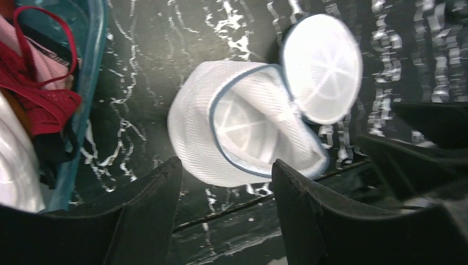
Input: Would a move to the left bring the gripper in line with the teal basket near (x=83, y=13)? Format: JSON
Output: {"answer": true}
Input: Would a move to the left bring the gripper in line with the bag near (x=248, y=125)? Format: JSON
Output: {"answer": false}
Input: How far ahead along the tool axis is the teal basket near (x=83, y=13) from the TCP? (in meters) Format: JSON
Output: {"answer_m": 0.209}
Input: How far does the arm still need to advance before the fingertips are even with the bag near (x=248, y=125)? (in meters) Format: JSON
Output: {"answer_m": 0.160}
